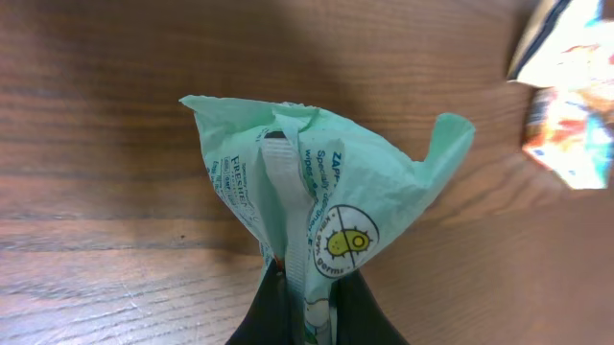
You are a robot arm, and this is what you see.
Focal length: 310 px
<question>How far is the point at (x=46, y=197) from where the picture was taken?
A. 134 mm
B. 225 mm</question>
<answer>A</answer>
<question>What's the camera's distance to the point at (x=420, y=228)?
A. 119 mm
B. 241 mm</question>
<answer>B</answer>
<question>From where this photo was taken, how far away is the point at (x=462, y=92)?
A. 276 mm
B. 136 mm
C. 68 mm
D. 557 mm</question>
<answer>A</answer>
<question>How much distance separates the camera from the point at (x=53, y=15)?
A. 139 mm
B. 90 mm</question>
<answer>A</answer>
